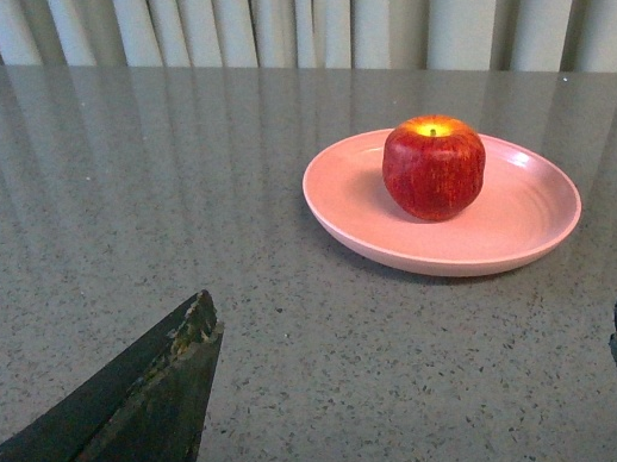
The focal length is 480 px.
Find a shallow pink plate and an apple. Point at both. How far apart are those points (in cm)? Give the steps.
Shallow pink plate: pixel (524, 213), depth: about 34.9 cm
Apple: pixel (434, 155), depth: about 30.2 cm
Gap in the image plane: about 8.3 cm
Depth gap = 34.9 - 30.2 = 4.7 cm
Distance = sqrt(gap in the image plane^2 + depth gap^2) = sqrt(8.3^2 + 4.7^2) = 9.5 cm
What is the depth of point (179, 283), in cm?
28.5
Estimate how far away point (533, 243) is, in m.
0.31
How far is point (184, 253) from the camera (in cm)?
31.3
